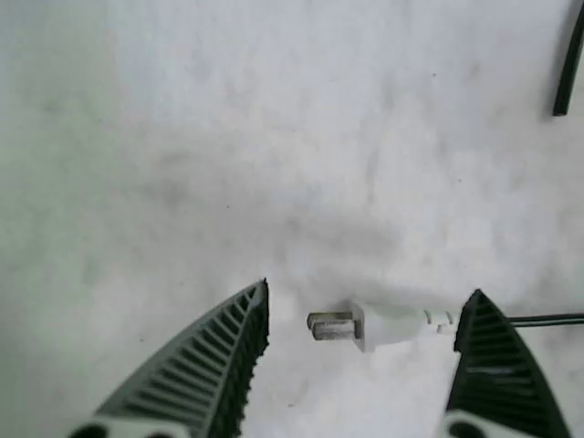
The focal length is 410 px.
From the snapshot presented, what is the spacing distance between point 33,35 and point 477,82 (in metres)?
0.15

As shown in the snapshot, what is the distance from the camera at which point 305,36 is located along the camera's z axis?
0.14 m

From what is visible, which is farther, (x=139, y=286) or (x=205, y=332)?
(x=139, y=286)

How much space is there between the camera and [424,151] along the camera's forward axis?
14.0 cm

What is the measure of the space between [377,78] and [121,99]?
87mm

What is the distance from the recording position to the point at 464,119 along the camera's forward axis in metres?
0.14

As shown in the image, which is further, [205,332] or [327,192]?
[327,192]

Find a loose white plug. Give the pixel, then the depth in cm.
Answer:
(374, 325), 12.9 cm

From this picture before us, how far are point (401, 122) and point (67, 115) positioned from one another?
11.4cm

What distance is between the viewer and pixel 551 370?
5.82 inches

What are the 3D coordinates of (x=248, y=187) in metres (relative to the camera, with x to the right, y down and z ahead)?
(-0.015, -0.011, 0.143)

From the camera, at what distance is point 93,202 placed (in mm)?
145

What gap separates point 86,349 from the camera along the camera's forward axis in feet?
0.49

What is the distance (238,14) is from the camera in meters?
0.14

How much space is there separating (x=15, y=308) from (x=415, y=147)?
0.505 ft

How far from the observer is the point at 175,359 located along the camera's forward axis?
87 mm

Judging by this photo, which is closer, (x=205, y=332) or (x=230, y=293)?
(x=205, y=332)

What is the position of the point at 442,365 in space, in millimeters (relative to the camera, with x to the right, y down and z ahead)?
(53, 52, 148)
